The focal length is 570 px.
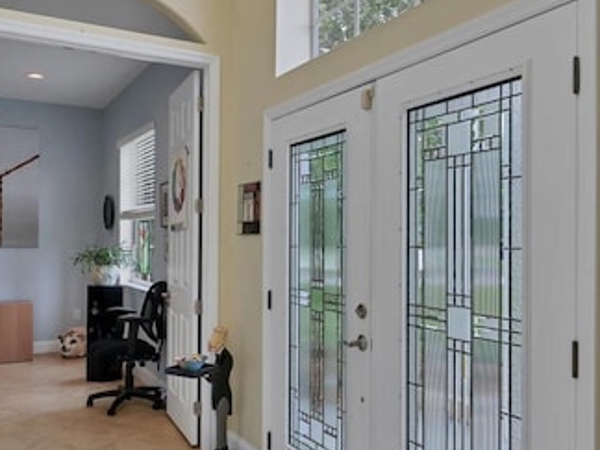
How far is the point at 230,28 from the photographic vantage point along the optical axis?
356 centimetres

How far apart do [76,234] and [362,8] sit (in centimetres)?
523

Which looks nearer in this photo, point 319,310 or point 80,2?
point 319,310

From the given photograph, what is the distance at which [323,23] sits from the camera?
3138 millimetres

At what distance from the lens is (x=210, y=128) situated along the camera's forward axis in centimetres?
356

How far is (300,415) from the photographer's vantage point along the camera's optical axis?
2.87 meters

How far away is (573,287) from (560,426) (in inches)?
15.6

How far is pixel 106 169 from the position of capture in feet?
22.7

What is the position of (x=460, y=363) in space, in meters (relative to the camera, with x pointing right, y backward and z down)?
(0.55, -1.99, 0.48)

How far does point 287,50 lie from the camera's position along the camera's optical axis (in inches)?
123

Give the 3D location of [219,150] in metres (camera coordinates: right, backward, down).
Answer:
(-0.51, -3.56, -0.46)

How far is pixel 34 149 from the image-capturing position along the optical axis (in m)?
6.64

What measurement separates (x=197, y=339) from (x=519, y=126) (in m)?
2.48

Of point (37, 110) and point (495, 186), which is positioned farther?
point (37, 110)

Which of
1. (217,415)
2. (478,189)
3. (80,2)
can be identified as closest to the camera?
(478,189)

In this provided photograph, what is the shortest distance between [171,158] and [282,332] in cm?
183

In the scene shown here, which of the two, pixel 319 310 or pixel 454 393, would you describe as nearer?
pixel 454 393

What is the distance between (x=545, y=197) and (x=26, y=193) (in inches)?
246

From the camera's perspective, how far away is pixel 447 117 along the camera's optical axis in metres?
2.07

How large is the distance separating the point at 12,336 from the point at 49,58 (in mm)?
2988

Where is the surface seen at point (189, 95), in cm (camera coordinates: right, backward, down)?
(-73, -376, -85)

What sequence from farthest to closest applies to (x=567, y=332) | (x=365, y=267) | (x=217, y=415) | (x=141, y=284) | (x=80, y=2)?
(x=141, y=284) → (x=80, y=2) → (x=217, y=415) → (x=365, y=267) → (x=567, y=332)

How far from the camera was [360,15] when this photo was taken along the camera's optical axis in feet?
9.34
